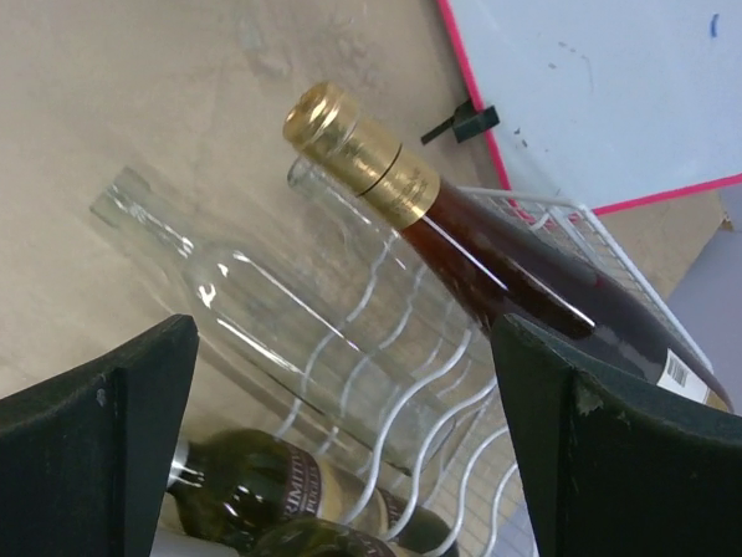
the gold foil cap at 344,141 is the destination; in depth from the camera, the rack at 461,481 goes closer
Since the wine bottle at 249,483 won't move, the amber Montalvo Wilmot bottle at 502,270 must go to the left in the image to meet it.
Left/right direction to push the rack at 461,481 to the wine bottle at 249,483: left.
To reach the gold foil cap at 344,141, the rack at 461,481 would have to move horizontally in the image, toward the left.
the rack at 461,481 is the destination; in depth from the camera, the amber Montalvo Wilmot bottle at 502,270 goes farther
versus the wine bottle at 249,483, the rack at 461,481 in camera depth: farther
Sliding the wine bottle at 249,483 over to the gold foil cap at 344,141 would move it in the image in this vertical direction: up.
